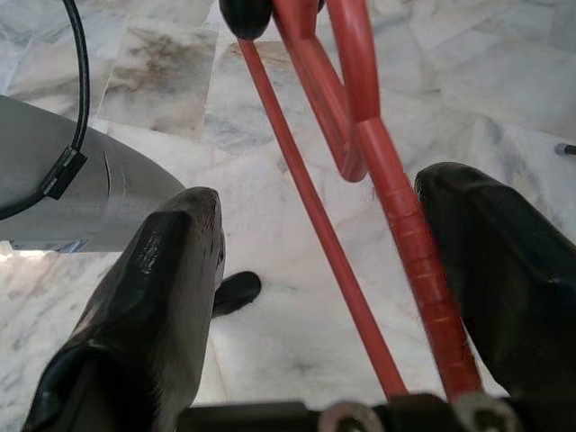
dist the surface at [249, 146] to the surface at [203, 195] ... 86.6 centimetres.
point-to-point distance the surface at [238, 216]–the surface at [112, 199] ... 59.1 centimetres.
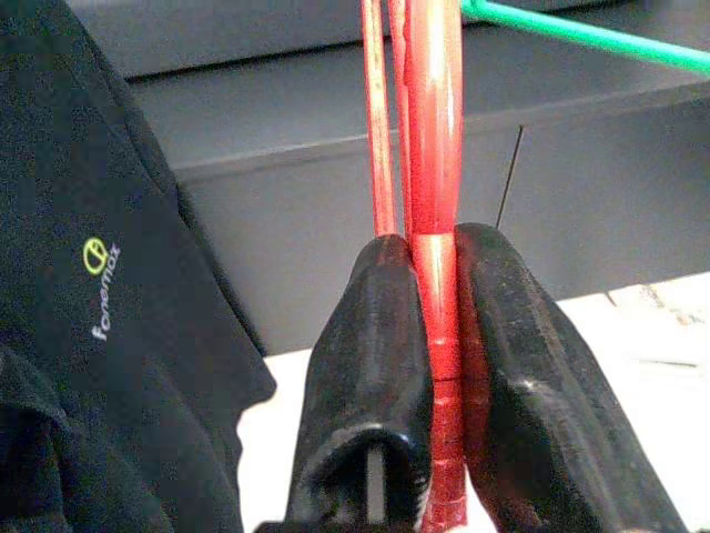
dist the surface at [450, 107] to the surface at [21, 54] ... 28.5 centimetres.
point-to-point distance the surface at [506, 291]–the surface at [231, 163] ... 34.3 centimetres.
